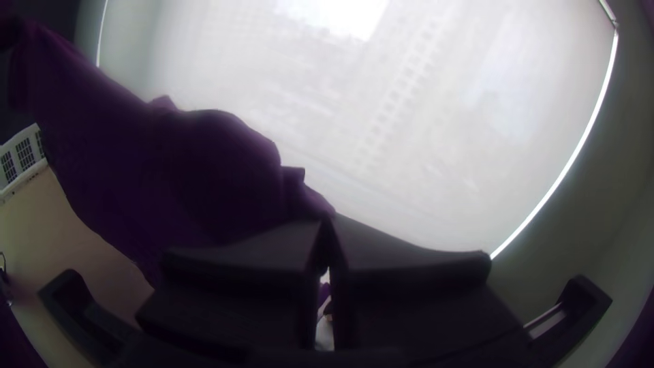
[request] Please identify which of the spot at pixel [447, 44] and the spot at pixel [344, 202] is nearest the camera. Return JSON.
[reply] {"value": "spot at pixel [447, 44]"}
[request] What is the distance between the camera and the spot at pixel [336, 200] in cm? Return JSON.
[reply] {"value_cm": 76.8}
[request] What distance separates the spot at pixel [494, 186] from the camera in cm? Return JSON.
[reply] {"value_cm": 61.5}
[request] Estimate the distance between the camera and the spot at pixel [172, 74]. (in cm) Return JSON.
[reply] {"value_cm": 65.9}
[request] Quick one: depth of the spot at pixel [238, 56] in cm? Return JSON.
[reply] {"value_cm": 59.9}
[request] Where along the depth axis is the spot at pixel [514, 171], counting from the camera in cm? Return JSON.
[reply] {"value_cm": 57.5}
